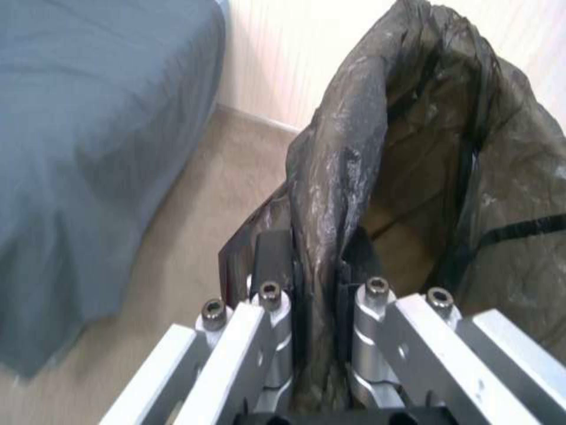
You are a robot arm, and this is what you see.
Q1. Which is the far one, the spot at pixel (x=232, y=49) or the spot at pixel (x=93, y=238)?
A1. spot at pixel (x=232, y=49)

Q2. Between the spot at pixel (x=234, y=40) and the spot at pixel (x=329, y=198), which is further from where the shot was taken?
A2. spot at pixel (x=234, y=40)

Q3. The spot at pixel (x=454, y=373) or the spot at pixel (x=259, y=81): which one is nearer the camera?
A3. spot at pixel (x=454, y=373)

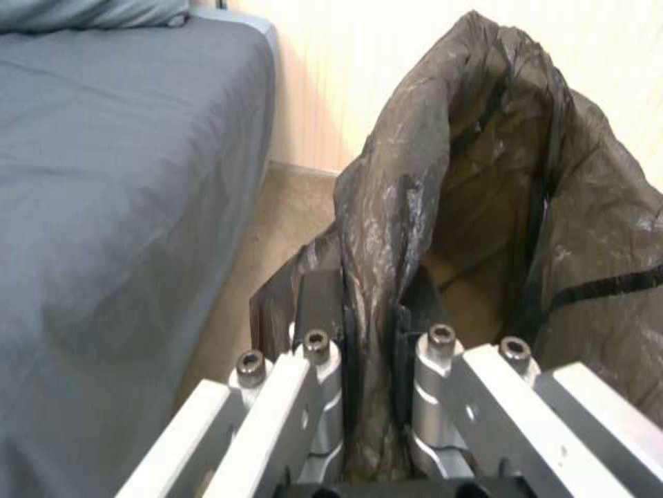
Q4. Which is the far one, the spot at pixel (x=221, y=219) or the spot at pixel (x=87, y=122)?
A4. spot at pixel (x=221, y=219)

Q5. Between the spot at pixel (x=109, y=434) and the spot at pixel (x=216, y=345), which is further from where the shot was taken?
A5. spot at pixel (x=216, y=345)

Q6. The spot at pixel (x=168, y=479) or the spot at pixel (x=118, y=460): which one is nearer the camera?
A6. spot at pixel (x=168, y=479)

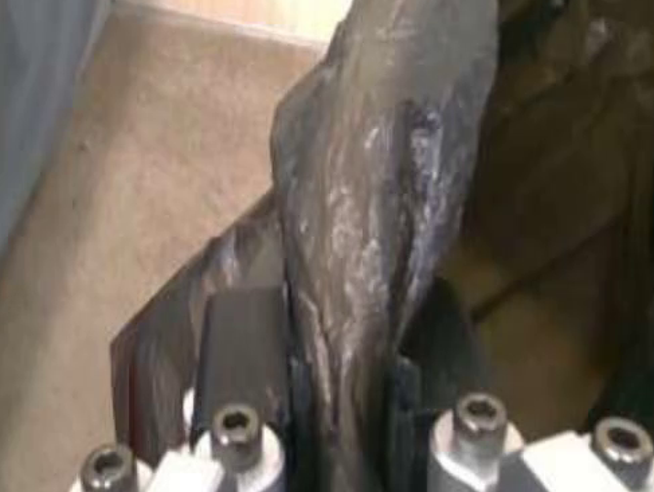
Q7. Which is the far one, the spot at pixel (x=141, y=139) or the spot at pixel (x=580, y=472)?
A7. spot at pixel (x=141, y=139)

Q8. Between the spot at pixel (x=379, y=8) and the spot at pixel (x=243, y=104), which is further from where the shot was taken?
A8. spot at pixel (x=243, y=104)

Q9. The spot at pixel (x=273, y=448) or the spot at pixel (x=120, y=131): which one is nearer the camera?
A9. spot at pixel (x=273, y=448)

